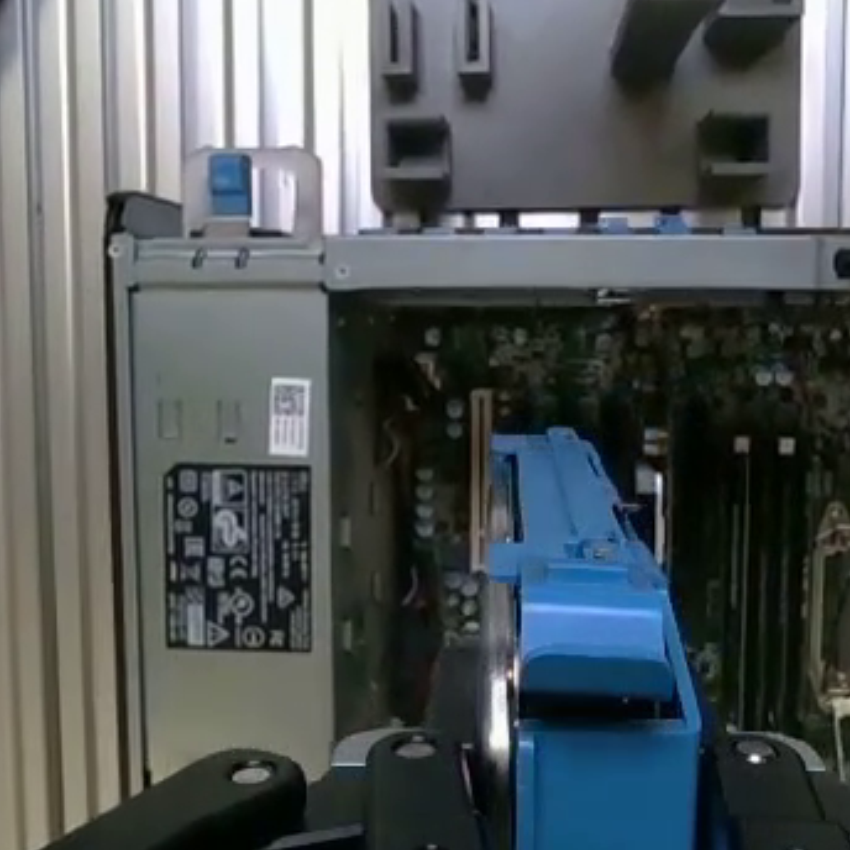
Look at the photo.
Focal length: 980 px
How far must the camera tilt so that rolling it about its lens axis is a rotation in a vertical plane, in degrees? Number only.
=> 81
